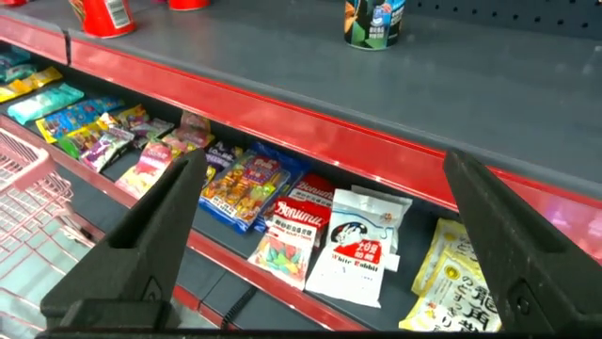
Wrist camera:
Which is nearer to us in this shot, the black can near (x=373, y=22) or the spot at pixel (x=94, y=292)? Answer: The spot at pixel (x=94, y=292)
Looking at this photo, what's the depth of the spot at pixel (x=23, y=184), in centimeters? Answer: 52.6 centimeters
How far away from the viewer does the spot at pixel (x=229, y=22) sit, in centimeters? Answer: 46.0 centimeters
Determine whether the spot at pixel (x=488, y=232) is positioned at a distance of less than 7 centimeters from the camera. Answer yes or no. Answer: No
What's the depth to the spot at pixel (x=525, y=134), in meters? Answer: 0.244 meters
